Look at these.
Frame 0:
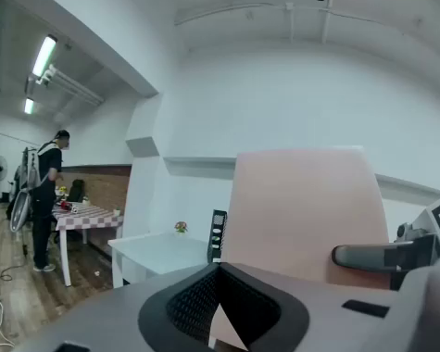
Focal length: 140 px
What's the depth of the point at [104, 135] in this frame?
1.93 meters

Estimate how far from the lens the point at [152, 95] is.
1.36 meters

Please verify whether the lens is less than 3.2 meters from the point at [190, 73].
Yes

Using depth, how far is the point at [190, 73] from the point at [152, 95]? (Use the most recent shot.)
0.55 meters

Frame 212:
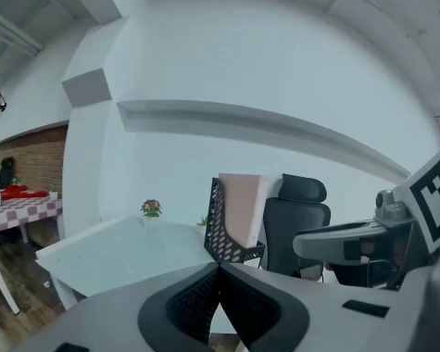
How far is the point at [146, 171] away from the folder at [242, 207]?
0.73 meters

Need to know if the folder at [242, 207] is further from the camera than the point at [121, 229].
No

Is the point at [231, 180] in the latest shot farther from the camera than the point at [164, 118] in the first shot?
No

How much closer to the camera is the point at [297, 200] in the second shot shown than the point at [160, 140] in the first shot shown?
0.51 meters

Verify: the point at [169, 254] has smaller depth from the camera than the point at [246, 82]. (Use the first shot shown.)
Yes

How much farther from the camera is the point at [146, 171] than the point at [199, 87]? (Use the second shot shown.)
0.14 meters

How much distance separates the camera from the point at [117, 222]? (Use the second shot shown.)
0.68 meters

